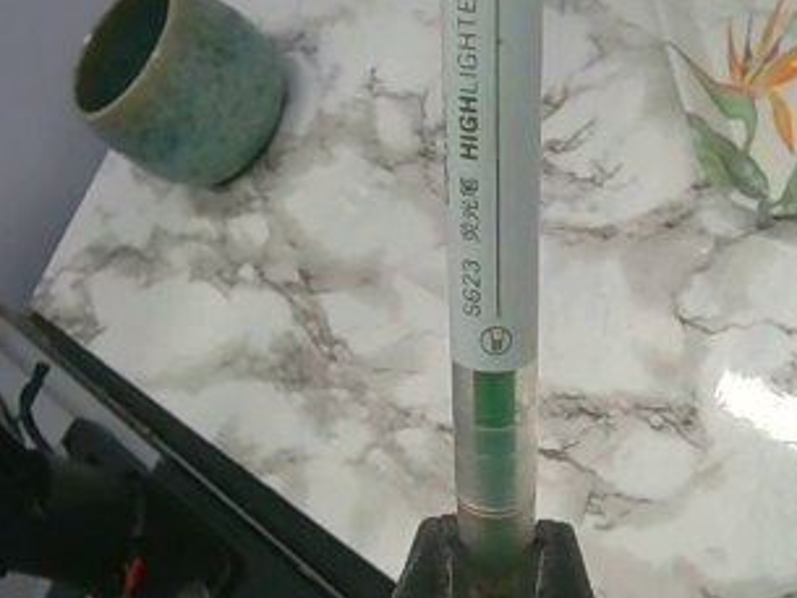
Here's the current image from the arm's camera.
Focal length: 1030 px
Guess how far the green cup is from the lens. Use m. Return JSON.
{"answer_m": 0.54}
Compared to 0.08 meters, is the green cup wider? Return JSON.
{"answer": true}
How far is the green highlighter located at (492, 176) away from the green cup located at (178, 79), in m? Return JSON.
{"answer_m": 0.50}
